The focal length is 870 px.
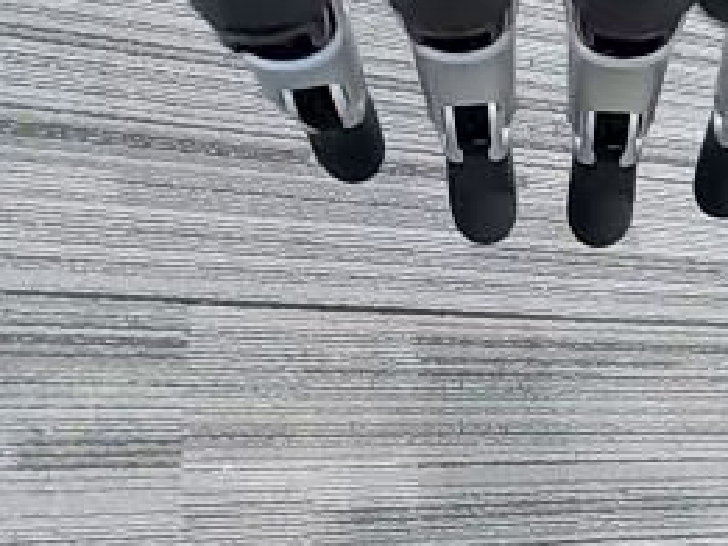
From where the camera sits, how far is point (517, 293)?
2.003 ft

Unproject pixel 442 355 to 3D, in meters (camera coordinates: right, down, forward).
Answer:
(0.053, 0.056, 0.599)

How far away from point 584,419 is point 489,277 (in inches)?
4.82

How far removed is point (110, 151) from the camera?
630 mm

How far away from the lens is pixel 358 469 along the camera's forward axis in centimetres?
58.1

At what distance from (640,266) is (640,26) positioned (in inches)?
20.70

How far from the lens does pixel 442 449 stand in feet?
1.93

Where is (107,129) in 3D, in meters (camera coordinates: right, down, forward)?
(-0.159, -0.091, 0.634)

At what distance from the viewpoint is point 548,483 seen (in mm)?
590

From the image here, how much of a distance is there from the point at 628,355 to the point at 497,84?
48.9 centimetres

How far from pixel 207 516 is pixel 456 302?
209mm

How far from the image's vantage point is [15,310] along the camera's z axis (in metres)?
0.60

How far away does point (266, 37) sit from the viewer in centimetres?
14.0

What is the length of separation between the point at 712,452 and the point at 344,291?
0.29 meters

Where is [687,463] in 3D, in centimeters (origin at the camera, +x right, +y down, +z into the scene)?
(23.5, 14.1, 60.2)

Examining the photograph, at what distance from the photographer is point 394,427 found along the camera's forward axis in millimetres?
588

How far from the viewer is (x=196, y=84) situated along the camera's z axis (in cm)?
64.4
